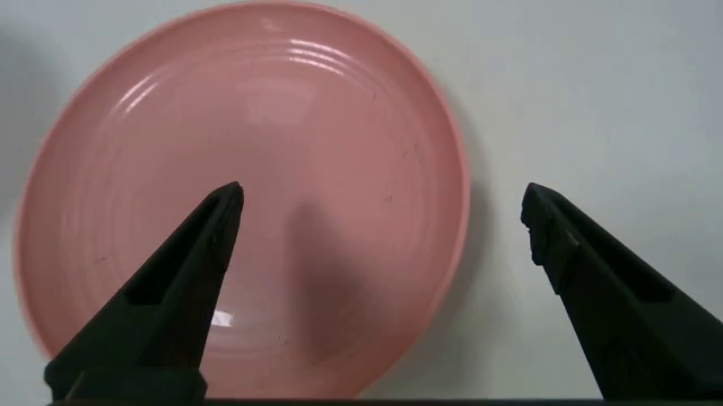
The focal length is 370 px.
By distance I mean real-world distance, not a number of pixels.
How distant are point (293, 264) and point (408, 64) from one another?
94 millimetres

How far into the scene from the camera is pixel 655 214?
0.137 m

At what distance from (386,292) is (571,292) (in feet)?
0.205

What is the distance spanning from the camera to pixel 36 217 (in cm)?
14.8

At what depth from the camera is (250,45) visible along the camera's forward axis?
18.0 cm

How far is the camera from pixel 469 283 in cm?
13.8

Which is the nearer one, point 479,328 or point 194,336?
point 194,336

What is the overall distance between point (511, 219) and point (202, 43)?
0.534 feet

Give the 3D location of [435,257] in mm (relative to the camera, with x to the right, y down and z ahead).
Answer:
(29, 20, 136)

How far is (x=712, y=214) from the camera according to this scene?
0.135 m

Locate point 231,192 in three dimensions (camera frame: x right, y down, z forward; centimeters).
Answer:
(-3.9, -0.4, 11.4)

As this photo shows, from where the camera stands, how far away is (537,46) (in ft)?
0.543

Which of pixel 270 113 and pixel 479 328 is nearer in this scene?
pixel 479 328

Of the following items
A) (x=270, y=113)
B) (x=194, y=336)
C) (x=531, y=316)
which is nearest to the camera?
(x=194, y=336)

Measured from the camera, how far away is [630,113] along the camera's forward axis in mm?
151

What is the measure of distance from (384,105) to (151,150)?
109 millimetres

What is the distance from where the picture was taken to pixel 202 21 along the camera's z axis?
171 mm
